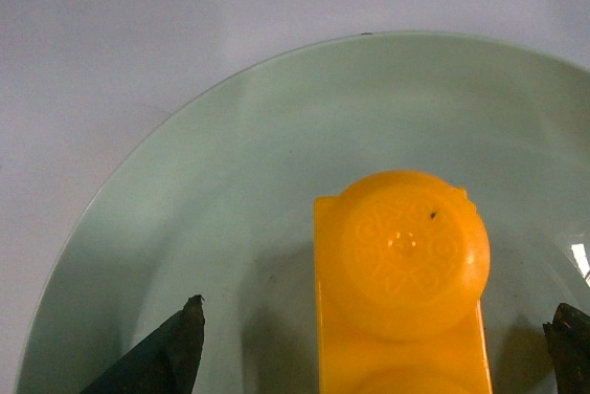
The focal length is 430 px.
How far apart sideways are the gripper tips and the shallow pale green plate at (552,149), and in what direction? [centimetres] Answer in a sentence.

Lining my fingers up with the shallow pale green plate at (552,149) takes a sideways move of 5 centimetres right.

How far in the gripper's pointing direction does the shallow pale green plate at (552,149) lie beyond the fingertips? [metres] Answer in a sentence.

Measured along the approach axis, the fingertips are short of the shallow pale green plate at (552,149) by 0.04 metres.

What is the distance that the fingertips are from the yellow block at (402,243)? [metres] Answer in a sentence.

The yellow block at (402,243) lies roughly 0.04 metres from the fingertips.

